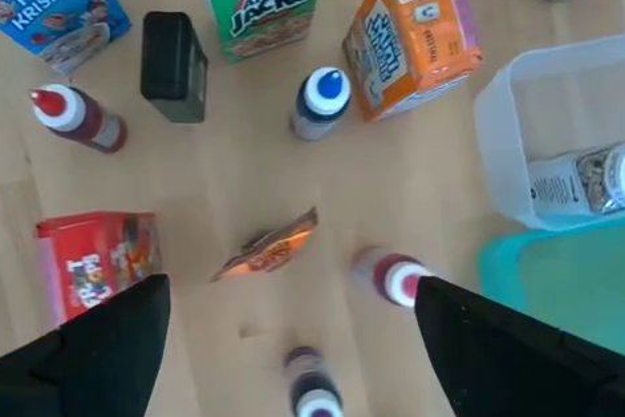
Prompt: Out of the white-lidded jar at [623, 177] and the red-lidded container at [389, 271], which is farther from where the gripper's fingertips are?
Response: white-lidded jar

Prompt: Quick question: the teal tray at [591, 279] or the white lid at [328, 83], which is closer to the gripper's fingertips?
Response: white lid

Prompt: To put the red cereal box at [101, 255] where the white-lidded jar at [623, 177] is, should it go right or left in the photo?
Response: right

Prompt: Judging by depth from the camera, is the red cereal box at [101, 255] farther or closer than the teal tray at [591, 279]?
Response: closer

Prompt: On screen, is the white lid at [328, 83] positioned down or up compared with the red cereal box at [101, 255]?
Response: up

